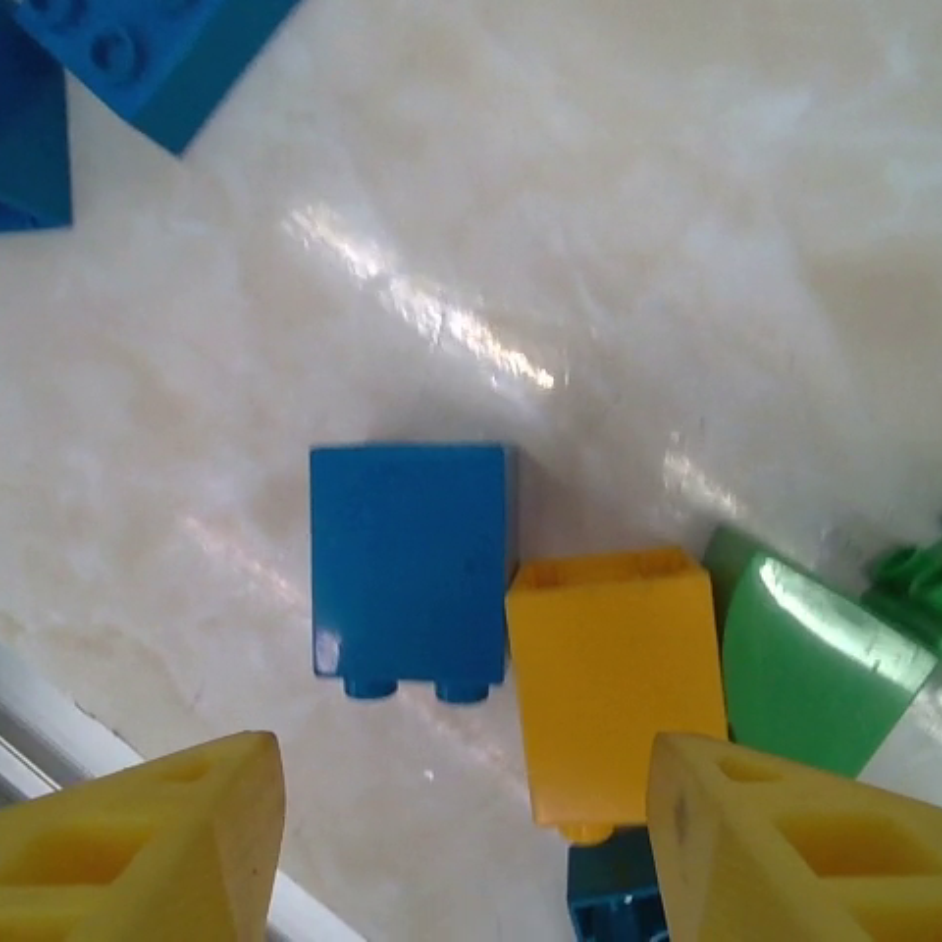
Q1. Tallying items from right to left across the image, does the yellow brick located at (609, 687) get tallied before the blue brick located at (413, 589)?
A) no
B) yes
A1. B)

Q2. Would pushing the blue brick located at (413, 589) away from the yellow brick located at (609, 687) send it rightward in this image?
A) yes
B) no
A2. B)

